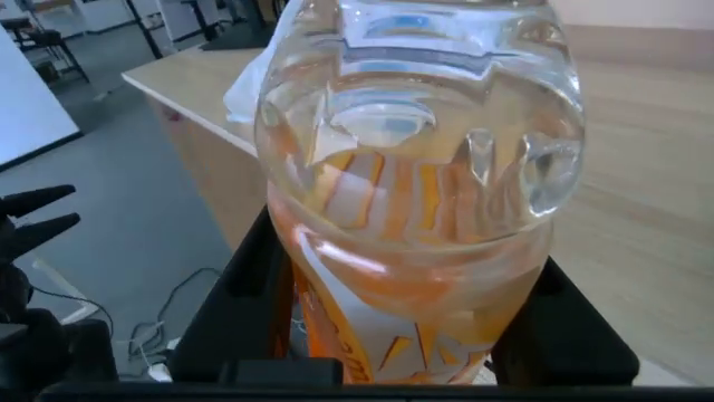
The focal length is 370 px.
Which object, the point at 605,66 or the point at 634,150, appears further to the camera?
the point at 605,66

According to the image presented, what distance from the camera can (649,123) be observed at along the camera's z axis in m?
0.344

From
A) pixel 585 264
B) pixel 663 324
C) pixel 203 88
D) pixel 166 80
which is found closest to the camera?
pixel 663 324

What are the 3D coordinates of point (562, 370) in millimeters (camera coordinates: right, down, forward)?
(38, 31, 66)

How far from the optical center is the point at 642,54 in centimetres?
44.7

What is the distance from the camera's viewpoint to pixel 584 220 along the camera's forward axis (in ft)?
0.908

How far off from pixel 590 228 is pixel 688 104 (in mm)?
204

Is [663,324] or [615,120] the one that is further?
[615,120]

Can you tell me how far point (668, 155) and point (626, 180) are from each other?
49 mm

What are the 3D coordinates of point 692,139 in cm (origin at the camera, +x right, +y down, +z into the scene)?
(29.2, -5.3, 31.6)

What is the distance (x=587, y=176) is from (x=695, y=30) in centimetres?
33.7

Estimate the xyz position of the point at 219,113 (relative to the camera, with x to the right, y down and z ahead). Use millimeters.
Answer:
(-227, -144, 606)

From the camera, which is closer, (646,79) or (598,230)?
(598,230)

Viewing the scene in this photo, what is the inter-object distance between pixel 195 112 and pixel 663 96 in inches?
25.60

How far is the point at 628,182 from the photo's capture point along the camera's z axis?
296mm

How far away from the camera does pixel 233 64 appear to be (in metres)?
0.829

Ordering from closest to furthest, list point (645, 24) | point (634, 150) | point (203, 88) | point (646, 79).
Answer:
point (634, 150) < point (646, 79) < point (645, 24) < point (203, 88)

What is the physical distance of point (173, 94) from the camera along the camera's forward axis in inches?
29.89

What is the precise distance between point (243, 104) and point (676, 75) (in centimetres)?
53.7

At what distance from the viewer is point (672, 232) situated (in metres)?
0.253

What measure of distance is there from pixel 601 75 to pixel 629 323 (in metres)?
0.337

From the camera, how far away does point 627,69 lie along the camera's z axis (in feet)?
1.403

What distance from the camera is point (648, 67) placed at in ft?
1.382
